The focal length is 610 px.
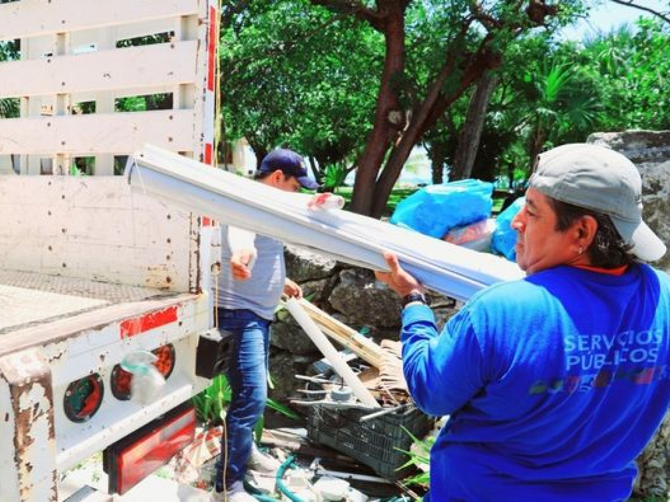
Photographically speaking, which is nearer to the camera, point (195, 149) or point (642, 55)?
point (195, 149)

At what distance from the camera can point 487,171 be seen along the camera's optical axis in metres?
17.5

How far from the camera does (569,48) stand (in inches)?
368

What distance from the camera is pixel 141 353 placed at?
184 centimetres

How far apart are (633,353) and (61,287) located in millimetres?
1877

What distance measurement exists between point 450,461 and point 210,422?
2.96m

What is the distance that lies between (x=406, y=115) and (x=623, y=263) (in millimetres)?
7757

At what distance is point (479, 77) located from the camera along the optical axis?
330 inches

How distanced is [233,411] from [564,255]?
2147mm

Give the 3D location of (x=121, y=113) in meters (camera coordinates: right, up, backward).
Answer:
(-0.81, 0.52, -2.31)

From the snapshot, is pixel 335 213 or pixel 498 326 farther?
pixel 335 213

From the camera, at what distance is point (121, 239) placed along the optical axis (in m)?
2.28

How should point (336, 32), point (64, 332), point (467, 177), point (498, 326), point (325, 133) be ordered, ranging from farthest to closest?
point (325, 133)
point (467, 177)
point (336, 32)
point (64, 332)
point (498, 326)

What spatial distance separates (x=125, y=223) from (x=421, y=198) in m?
1.30

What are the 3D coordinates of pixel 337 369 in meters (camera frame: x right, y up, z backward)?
(0.02, -0.74, -3.84)

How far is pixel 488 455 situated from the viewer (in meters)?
1.40

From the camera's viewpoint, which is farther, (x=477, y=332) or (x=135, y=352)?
(x=135, y=352)

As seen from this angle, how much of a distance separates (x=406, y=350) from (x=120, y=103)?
8.05 meters

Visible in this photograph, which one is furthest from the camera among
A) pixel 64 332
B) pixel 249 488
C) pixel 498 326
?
pixel 249 488

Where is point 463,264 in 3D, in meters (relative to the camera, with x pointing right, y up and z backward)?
(0.36, -0.04, -1.74)

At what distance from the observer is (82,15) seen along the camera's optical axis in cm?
231

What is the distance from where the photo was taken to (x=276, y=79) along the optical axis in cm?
842

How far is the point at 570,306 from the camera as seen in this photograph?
4.13 feet
